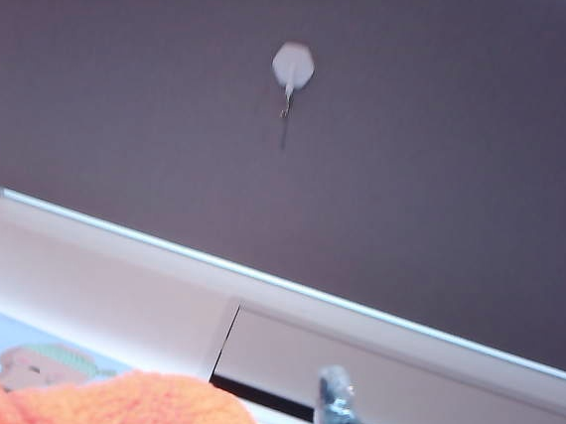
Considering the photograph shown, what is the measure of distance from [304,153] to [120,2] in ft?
0.60

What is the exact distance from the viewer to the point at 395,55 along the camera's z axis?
1.046 feet

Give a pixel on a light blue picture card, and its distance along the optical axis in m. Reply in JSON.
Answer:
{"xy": [21, 357], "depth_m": 0.346}

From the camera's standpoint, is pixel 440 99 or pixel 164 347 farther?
pixel 164 347

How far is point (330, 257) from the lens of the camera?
1.473 ft

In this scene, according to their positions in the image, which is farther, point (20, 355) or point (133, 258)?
point (133, 258)

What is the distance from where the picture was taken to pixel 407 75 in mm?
325

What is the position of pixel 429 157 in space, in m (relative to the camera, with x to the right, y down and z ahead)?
(0.116, -0.043, 0.359)

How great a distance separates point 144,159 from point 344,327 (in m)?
0.27

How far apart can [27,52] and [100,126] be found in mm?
83

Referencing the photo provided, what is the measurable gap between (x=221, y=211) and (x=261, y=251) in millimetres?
61

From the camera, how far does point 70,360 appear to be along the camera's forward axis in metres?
0.37

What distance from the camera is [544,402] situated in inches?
18.22

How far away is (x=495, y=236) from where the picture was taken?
0.39 metres

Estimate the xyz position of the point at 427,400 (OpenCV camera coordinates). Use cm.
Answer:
(13.8, 18.1, 43.7)

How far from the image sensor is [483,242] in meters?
0.40

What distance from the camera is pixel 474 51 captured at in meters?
0.31

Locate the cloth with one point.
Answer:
(101, 412)

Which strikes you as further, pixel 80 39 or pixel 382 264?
pixel 382 264
